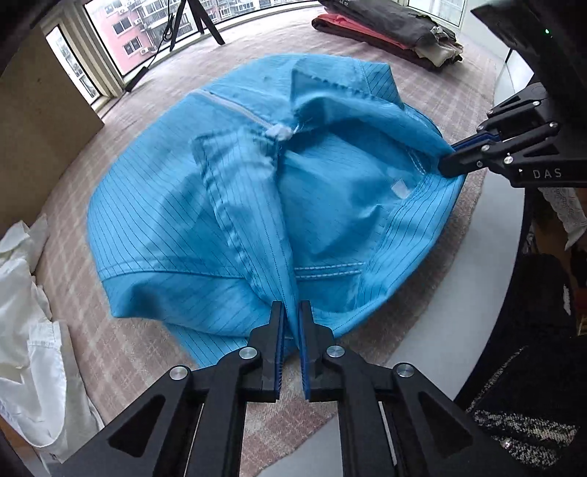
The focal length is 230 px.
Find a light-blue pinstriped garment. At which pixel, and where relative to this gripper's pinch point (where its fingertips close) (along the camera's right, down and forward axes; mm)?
[176, 228], offset (-73, -48, 2)

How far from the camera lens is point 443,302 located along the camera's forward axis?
0.510 ft

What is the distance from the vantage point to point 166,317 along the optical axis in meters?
0.131

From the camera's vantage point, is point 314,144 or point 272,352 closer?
point 272,352

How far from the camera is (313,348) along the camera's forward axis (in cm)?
7.9

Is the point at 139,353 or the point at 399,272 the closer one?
the point at 399,272

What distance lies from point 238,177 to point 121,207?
0.105m

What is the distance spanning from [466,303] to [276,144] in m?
0.208

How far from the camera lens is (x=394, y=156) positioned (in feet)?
0.530

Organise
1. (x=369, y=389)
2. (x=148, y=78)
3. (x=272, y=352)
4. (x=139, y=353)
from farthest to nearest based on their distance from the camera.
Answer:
(x=148, y=78)
(x=139, y=353)
(x=272, y=352)
(x=369, y=389)

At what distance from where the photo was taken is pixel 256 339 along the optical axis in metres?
0.086

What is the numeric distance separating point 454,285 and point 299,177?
16.0cm

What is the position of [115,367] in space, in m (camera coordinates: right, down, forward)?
(-0.178, 0.121, 0.153)

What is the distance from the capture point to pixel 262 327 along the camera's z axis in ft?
0.303

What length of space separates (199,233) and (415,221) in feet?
0.464

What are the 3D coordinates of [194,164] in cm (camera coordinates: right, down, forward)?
(-7.1, -6.2, 14.7)

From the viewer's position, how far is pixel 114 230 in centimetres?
13.4

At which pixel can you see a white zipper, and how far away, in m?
(234,108), 0.170 m

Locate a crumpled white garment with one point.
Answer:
(26, 312)

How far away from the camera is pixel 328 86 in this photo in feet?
0.527
